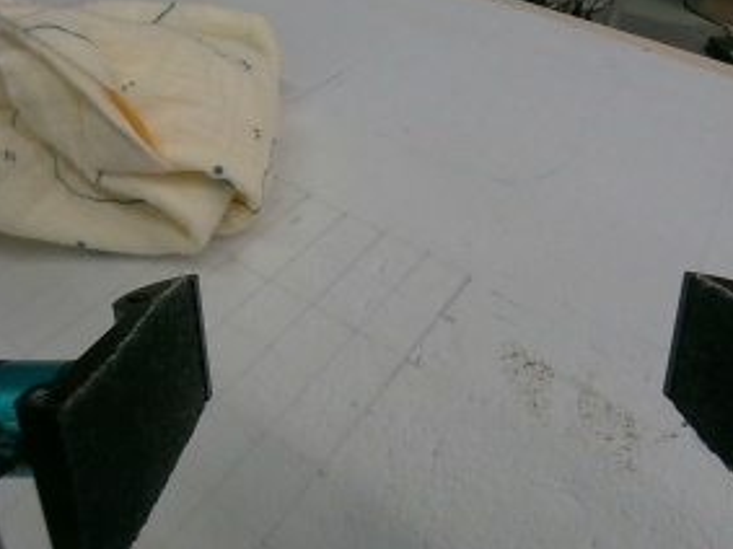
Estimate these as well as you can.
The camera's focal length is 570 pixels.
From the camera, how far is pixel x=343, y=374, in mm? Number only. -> 181
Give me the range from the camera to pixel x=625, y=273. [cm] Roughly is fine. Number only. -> 22
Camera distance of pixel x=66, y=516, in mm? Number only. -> 61
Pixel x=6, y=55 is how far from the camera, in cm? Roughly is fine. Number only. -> 19
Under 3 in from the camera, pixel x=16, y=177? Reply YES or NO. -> NO
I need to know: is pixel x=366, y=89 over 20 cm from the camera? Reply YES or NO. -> YES
